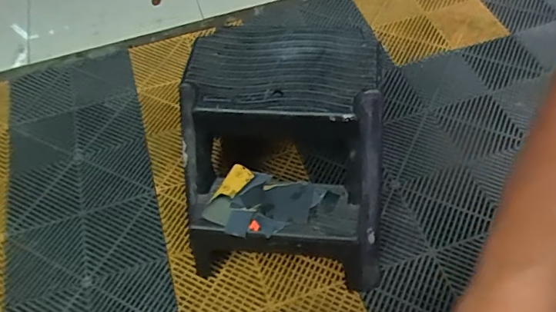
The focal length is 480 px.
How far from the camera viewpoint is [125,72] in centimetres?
156.7

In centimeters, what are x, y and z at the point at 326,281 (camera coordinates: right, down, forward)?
(11.2, 28.9, 110.7)

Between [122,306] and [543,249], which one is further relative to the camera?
[122,306]

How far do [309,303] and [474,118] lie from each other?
2.335ft

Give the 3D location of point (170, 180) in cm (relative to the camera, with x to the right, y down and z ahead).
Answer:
(-29.2, 6.8, 130.7)

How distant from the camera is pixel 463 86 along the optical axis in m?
1.42

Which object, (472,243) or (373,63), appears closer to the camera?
(373,63)

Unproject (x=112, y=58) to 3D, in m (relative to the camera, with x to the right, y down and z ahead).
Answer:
(-0.553, -0.326, 1.614)

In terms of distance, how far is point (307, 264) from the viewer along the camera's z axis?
113.6 cm

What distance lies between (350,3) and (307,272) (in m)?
1.00

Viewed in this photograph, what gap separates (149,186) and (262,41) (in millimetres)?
534

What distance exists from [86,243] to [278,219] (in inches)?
21.46

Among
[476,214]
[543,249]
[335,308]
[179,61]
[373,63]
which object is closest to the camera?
[543,249]

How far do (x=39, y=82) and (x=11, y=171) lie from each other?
35.9 cm

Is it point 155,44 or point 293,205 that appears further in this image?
point 155,44

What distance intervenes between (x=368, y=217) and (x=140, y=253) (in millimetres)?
567

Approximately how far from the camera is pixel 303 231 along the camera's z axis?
3.177ft

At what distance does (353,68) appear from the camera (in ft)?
3.10

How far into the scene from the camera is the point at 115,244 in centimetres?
121.0

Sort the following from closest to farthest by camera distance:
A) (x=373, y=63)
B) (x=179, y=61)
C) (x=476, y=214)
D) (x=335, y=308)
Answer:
(x=373, y=63) < (x=335, y=308) < (x=476, y=214) < (x=179, y=61)

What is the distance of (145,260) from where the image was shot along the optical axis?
1.18 meters

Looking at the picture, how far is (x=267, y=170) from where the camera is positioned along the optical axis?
134.0cm

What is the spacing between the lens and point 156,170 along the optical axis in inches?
52.33
